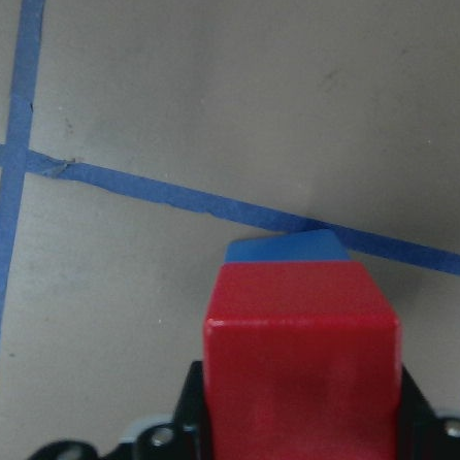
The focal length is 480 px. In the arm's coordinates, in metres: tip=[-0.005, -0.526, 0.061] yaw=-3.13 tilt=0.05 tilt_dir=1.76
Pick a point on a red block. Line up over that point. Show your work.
Red block: at (303, 335)
Where the gripper would land: (294, 385)
Error right in the image ≈ 0.000 m
Error up in the image ≈ 0.032 m
Image right, in the arm's axes = (cos(yaw), sin(yaw)) = (cos(-3.13), sin(-3.13)) = (-1.000, -0.012)
Image up, in the arm's axes = (-sin(yaw), cos(yaw)) = (0.012, -1.000)
Move = error right * image right + error up * image up = 0.000 * (-1.000, -0.012) + 0.032 * (0.012, -1.000) = (0.000, -0.032) m
Target = tip + move = (-0.005, -0.526) + (0.000, -0.032) = (-0.005, -0.558) m
Length of the move = sqrt(0.000^2 + (-0.032)^2) = 0.032 m
Lined up before the move (within 0.02 m)? 0.032 >= 0.02, so no
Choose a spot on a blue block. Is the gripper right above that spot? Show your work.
Blue block: at (320, 243)
Where the gripper would land: (294, 385)
Error right in the image ≈ 0.014 m
Error up in the image ≈ 0.038 m
Image right, in the arm's axes = (cos(yaw), sin(yaw)) = (cos(-3.13), sin(-3.13)) = (-1.000, -0.012)
Image up, in the arm's axes = (-sin(yaw), cos(yaw)) = (0.012, -1.000)
Move = error right * image right + error up * image up = 0.014 * (-1.000, -0.012) + 0.038 * (0.012, -1.000) = (-0.014, -0.038) m
Target = tip + move = (-0.005, -0.526) + (-0.014, -0.038) = (-0.019, -0.564) m
Length of the move = sqrt((-0.014)^2 + (-0.038)^2) = 0.040 m
Lined up (within 0.02 m)? 0.040 >= 0.02, so no
